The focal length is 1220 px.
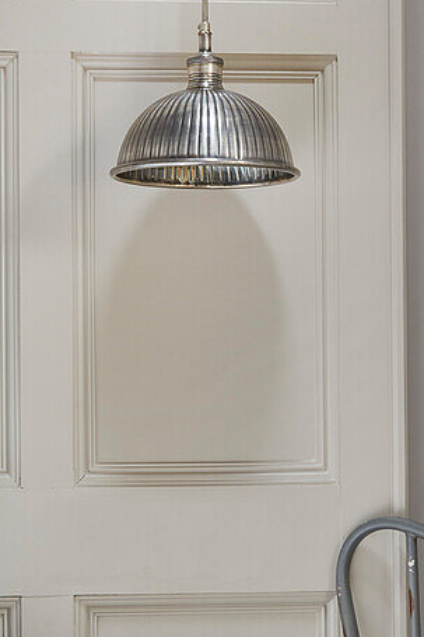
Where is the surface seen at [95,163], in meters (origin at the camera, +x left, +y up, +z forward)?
(0.17, 0.23, 1.80)

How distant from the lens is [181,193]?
1.80m

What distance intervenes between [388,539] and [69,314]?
0.58 meters

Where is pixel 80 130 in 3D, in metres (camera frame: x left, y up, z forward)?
(0.19, 0.28, 1.80)

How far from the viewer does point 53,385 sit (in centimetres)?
178

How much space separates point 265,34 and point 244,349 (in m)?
0.47

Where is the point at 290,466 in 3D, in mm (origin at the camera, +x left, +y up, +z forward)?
(-117, -221, 1803)

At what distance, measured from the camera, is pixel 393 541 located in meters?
1.79

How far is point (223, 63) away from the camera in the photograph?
1737 millimetres

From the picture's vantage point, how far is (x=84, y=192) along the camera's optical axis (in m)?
1.80

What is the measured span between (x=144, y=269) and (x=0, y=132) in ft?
0.95

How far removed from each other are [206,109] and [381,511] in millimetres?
650

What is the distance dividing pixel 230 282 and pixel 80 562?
46 centimetres

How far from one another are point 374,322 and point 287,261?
16cm

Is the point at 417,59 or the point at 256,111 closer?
the point at 256,111

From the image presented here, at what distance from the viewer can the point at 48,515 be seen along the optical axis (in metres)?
1.77

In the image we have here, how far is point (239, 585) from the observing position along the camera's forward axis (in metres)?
1.78

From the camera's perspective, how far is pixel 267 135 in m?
1.59

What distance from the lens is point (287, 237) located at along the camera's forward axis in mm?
1807
